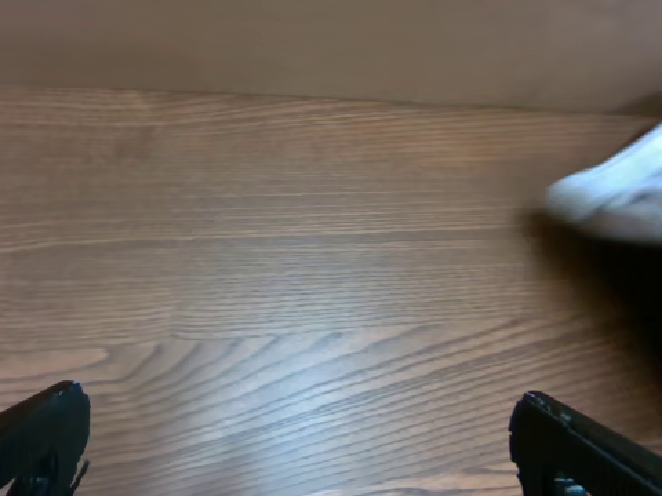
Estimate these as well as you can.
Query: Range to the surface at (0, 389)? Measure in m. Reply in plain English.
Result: 0.300 meters or so.
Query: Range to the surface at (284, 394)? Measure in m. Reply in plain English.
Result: 0.351 meters or so.
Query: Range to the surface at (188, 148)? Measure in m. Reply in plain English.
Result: 0.420 meters or so.
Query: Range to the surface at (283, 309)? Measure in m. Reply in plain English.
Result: 0.379 meters or so.
